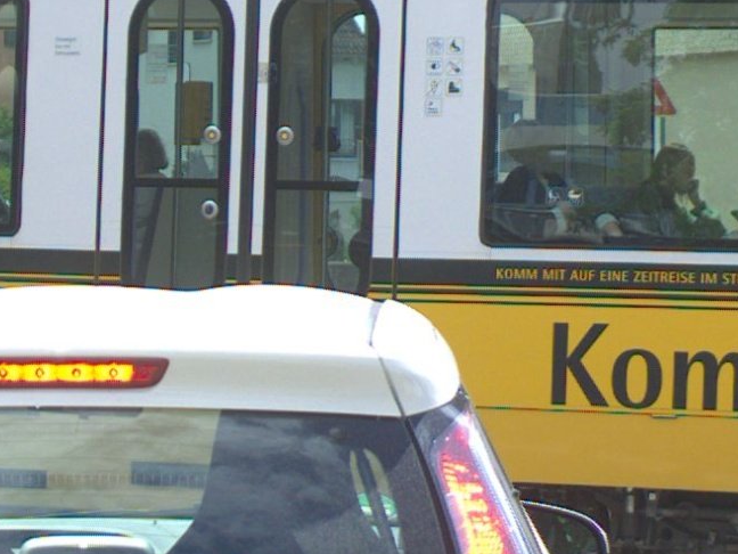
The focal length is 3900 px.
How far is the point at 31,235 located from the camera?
1896 centimetres

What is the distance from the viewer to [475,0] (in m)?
18.2

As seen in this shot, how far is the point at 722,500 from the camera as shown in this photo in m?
18.0

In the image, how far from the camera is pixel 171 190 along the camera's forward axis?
18.7 metres

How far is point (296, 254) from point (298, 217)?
173 millimetres

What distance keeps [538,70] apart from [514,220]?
226 cm

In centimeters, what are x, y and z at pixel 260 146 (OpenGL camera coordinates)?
(-59, 70, -2122)

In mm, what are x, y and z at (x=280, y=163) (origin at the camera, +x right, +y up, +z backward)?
(-479, 611, -21127)

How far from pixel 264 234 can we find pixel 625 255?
12.7ft

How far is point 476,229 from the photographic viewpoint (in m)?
18.1

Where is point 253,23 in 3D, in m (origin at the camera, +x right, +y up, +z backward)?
(-0.63, 1.36, -21.07)

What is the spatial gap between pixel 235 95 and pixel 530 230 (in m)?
3.16

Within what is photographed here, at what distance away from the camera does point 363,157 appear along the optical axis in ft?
60.2

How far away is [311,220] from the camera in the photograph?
1838cm

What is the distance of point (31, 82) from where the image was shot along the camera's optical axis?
19.0m

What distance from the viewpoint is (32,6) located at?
62.3 ft
